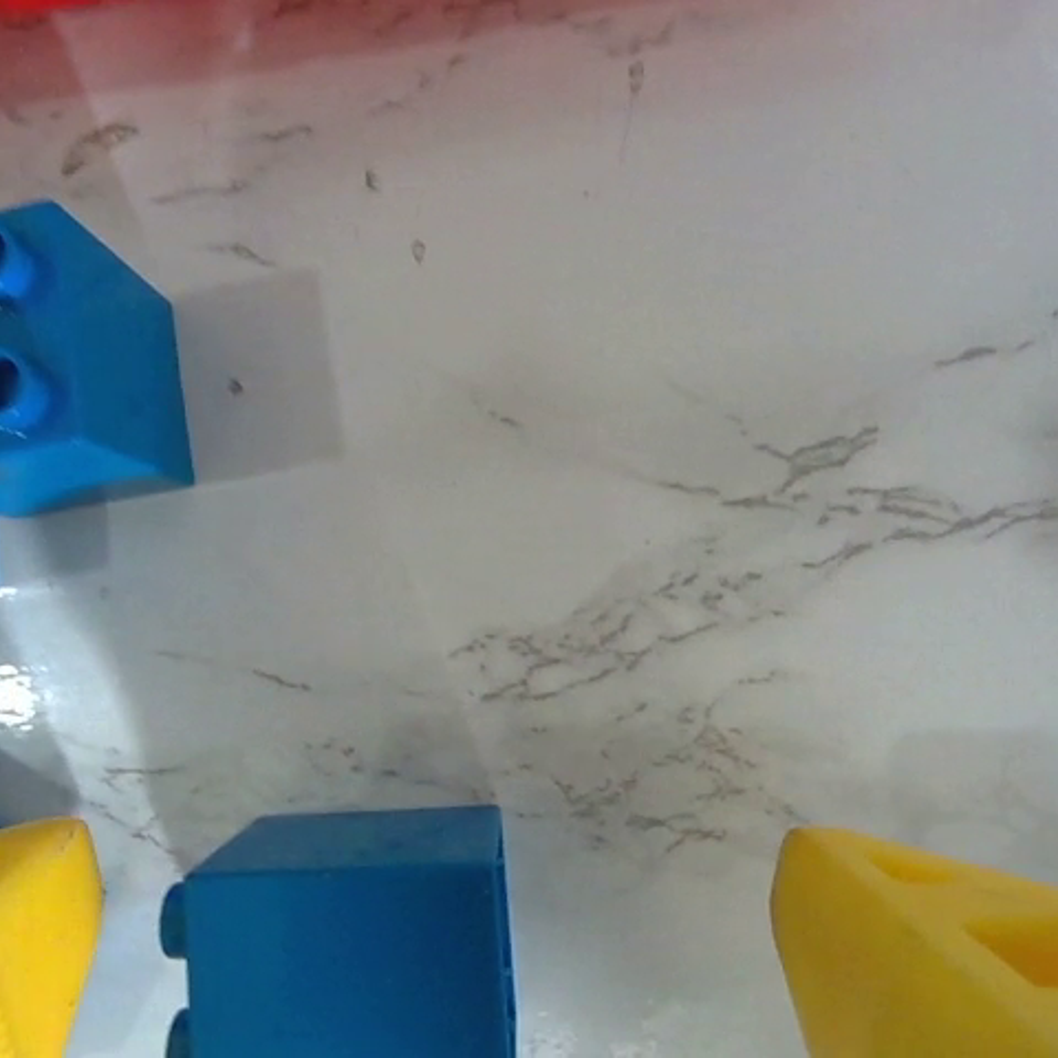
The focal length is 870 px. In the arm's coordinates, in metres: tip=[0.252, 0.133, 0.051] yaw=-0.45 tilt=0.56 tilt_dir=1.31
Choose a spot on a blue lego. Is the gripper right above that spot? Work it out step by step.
Blue lego: at (347, 935)
Spot straight below the gripper: (448, 847)
Error right in the picture ≈ -0.012 m
Error up in the picture ≈ -0.010 m
Picture right, in the arm's axes = (cos(yaw), sin(yaw)) = (cos(-0.45), sin(-0.45)) = (0.900, -0.435)
Picture up, in the arm's axes = (-sin(yaw), cos(yaw)) = (0.435, 0.900)
Move = error right × picture right + error up × picture up = -0.012 × (0.900, -0.435) + (-0.010) × (0.435, 0.900) = (-0.015, -0.004) m
New position = tip + move = (0.252, 0.133) + (-0.015, -0.004) = (0.237, 0.129) m
Length of the move = √((-0.015)² + (-0.004)²) = 0.016 m
Lined up (within 0.02 m)? 0.016 < 0.02, so yes
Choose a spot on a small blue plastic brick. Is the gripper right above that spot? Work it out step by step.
Small blue plastic brick: at (7, 375)
Spot straight below the gripper: (448, 847)
Error right in the picture ≈ -0.053 m
Error up in the picture ≈ 0.057 m
Picture right, in the arm's axes = (cos(yaw), sin(yaw)) = (cos(-0.45), sin(-0.45)) = (0.900, -0.435)
Picture up, in the arm's axes = (-sin(yaw), cos(yaw)) = (0.435, 0.900)
Move = error right × picture right + error up × picture up = -0.053 × (0.900, -0.435) + 0.057 × (0.435, 0.900) = (-0.023, 0.074) m
New position = tip + move = (0.252, 0.133) + (-0.023, 0.074) = (0.229, 0.207) m
Length of the move = √((-0.023)² + 0.074²) = 0.077 m
Lined up (within 0.02 m)? 0.077 ≥ 0.02, so no
